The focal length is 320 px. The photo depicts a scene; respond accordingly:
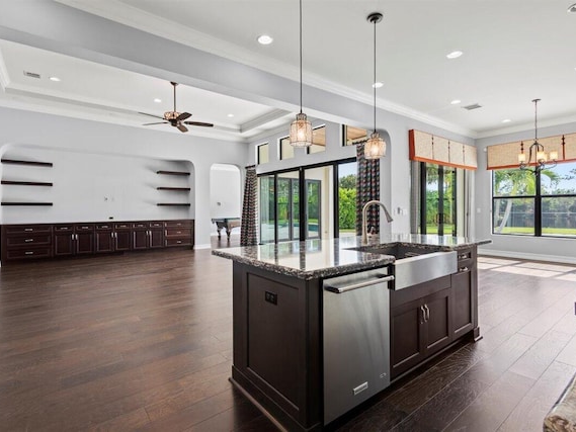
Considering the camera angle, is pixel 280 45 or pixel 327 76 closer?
pixel 280 45

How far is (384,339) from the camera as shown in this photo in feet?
6.65

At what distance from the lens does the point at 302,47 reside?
3.80 metres

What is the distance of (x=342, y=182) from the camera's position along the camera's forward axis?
23.4ft

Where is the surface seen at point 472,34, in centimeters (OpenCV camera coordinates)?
(205, -202, 360)

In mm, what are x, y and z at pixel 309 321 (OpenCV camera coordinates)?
(108, 543, 1651)

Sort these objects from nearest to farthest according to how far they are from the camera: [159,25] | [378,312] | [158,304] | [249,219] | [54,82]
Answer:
[378,312], [159,25], [158,304], [54,82], [249,219]

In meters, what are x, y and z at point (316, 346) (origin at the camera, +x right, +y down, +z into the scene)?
(0.15, 0.68, 1.67)

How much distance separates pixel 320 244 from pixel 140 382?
5.49 feet

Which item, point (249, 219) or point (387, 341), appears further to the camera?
point (249, 219)

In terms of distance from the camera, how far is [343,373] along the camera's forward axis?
1798mm

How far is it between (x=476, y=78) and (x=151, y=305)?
218 inches

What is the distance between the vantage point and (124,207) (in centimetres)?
834

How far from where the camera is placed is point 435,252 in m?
2.73

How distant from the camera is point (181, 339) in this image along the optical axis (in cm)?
292

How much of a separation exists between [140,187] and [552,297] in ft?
28.9

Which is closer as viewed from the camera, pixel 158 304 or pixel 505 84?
pixel 158 304

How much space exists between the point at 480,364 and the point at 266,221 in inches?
290

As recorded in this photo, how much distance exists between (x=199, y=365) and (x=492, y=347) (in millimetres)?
2479

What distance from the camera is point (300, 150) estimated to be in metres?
8.02

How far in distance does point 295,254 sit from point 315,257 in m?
0.17

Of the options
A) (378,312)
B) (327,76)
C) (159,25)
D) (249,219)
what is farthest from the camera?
(249,219)

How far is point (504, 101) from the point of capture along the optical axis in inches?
230
